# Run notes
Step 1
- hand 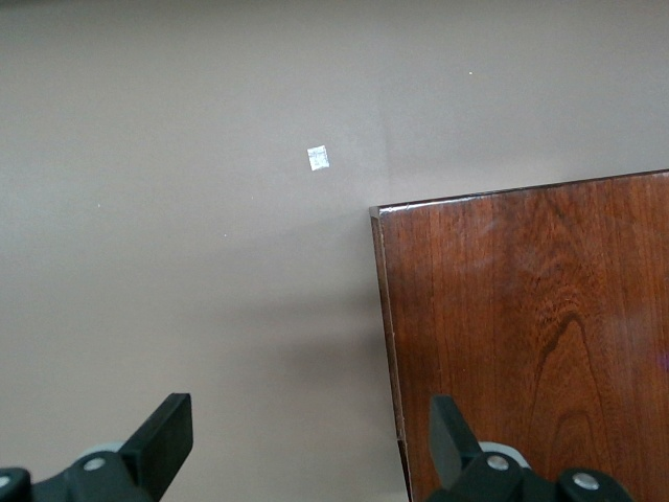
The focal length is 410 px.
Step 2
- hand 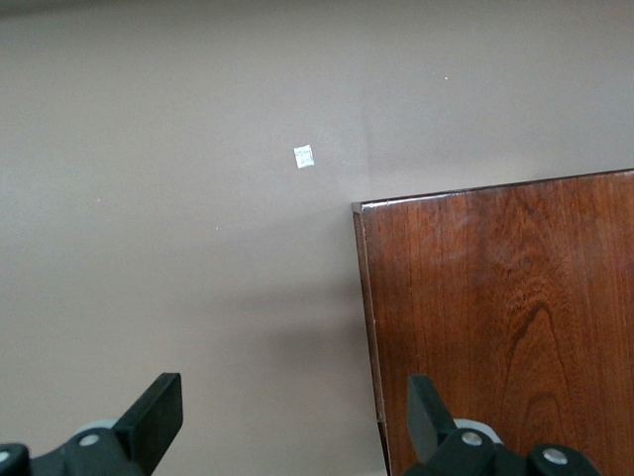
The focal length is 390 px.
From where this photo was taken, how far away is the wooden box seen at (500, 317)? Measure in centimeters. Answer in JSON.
{"answer_cm": 35.9}
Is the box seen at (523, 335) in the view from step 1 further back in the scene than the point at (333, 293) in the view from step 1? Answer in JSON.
{"answer": false}
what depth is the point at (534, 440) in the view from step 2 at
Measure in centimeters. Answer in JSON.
{"answer_cm": 37.0}
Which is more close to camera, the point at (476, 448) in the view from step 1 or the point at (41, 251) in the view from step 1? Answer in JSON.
{"answer": "point at (476, 448) in the view from step 1"}
